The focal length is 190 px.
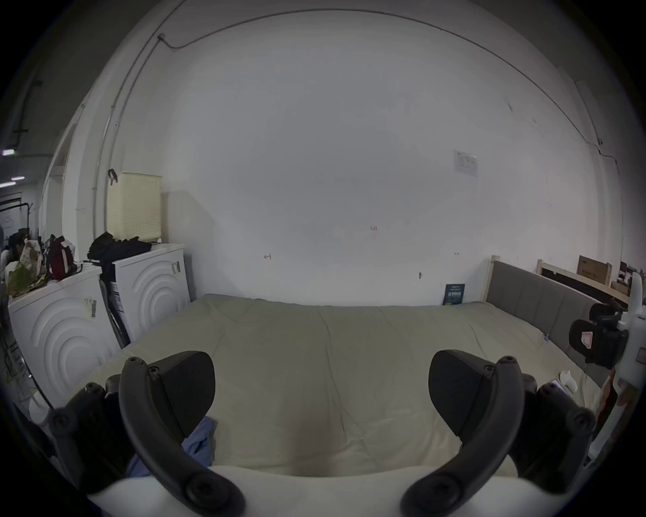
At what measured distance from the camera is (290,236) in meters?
1.064

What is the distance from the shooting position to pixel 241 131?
94.7 centimetres

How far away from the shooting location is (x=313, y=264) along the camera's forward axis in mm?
1087

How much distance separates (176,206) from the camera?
3.524 ft

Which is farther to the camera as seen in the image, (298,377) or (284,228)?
(284,228)

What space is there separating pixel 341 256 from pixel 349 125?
75.8 cm

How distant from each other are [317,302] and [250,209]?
0.676 metres

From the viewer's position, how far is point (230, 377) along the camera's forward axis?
499 millimetres

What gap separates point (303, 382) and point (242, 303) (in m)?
0.685

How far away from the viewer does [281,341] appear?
28.51 inches

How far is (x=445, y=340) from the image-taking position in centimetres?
67.3

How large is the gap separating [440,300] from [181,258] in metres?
1.798

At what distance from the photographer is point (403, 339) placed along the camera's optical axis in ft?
2.374

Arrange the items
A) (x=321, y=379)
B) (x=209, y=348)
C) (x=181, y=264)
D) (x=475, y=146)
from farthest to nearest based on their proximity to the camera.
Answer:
(x=181, y=264), (x=475, y=146), (x=209, y=348), (x=321, y=379)

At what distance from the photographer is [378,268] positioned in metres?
1.067

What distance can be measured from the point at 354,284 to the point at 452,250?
64.8 cm

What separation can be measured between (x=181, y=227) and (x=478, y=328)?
1.895m

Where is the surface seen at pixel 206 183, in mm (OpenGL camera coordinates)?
(-752, 490, -1030)

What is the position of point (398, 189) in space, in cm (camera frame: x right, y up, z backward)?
(41.5, 38.9, -96.8)

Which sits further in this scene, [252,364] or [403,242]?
[403,242]

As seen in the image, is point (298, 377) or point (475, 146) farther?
point (475, 146)

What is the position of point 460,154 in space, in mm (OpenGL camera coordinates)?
(854, 656, -879)

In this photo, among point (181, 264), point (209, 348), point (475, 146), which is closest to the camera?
point (209, 348)
